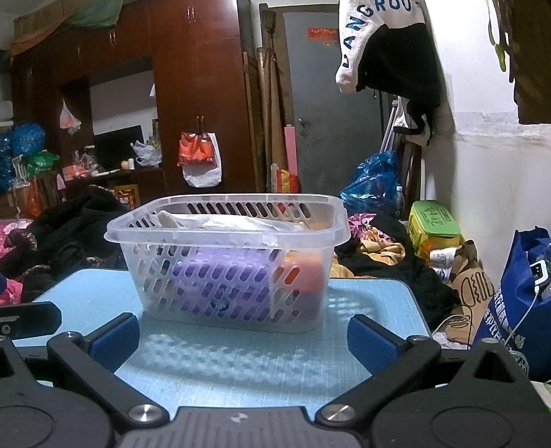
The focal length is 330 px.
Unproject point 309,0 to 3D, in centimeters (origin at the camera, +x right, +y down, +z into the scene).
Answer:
(36.2, -207.7, 254.0)

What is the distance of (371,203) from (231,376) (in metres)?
1.407

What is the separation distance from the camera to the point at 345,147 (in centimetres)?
269.6

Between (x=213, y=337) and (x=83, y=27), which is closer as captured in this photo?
(x=213, y=337)

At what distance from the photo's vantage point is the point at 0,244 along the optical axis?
1.397 m

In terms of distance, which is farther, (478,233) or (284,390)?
(478,233)

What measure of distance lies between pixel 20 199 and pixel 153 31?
1963mm

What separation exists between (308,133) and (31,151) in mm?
2607

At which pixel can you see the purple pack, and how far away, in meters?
(221, 288), 0.356 meters

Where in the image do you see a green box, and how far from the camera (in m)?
[432,226], 1.129 m

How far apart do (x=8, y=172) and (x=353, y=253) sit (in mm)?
3192

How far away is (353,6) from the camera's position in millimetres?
1098

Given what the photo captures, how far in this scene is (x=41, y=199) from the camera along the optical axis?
251.3 cm

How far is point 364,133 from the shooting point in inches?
104.38

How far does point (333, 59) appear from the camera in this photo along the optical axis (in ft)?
8.166

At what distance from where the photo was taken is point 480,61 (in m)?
0.804

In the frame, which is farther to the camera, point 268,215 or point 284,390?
point 268,215

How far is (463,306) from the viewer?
0.899 m

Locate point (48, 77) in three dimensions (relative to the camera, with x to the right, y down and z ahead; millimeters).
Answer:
(-2227, -1521, 2480)
